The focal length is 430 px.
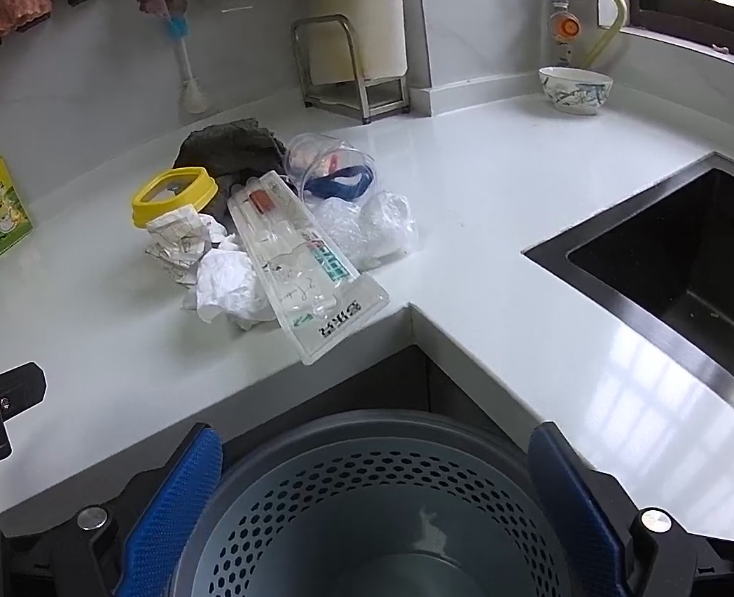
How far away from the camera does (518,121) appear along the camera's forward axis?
0.539m

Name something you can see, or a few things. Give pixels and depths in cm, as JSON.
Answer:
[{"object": "bin", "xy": [372, 588], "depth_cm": 38.6}]

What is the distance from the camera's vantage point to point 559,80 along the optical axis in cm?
51.9

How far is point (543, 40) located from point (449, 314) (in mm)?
651

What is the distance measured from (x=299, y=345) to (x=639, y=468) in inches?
6.99

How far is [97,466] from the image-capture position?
20.7 centimetres

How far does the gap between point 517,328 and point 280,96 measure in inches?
25.93

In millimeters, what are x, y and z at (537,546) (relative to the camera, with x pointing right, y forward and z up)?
(116, 241, -168)

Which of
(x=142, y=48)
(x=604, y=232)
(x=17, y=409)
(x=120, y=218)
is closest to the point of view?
(x=17, y=409)

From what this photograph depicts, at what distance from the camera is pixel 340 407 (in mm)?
304

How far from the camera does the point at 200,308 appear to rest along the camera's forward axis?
24.8 centimetres

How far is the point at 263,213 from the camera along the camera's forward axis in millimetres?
335

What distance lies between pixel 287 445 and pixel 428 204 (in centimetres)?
23.5

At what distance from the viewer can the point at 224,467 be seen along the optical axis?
0.275 metres

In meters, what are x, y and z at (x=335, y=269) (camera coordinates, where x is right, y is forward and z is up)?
(-0.019, 0.259, 0.017)

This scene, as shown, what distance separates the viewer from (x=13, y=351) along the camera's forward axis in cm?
30.6

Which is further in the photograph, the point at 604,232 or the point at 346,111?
the point at 346,111

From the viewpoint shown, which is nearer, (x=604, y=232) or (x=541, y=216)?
(x=604, y=232)
